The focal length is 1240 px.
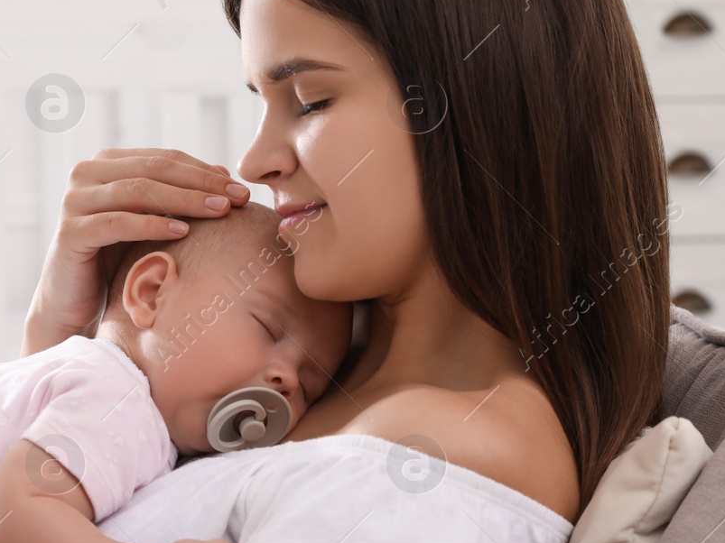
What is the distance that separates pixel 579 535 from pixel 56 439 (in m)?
0.36

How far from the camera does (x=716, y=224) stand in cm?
249

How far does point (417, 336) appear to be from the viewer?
101 cm

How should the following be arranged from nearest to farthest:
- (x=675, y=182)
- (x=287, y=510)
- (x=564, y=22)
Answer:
(x=287, y=510) → (x=564, y=22) → (x=675, y=182)

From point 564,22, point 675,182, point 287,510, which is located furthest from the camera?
point 675,182

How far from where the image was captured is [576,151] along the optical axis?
92cm

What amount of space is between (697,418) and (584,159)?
0.74ft

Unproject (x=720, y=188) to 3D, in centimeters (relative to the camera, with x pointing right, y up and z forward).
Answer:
(69, 16, 250)

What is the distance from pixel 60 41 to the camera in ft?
8.79

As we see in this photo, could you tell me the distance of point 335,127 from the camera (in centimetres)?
90

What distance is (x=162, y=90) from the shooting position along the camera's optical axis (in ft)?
6.78

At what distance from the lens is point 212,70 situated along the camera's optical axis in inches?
81.4

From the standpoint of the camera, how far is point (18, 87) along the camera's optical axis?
199 centimetres

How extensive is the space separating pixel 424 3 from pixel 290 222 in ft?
0.64

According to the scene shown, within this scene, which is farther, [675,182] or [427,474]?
[675,182]

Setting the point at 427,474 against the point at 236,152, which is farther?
the point at 236,152

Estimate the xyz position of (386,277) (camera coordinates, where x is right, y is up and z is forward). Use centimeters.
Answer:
(2, 0, 95)

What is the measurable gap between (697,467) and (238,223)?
0.40 metres

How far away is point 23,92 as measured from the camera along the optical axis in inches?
79.5

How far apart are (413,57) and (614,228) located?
20 centimetres

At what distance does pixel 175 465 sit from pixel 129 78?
3.89 ft

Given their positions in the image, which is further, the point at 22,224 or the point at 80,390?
the point at 22,224

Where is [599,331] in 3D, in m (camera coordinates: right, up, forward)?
(0.18, -0.05, 0.95)
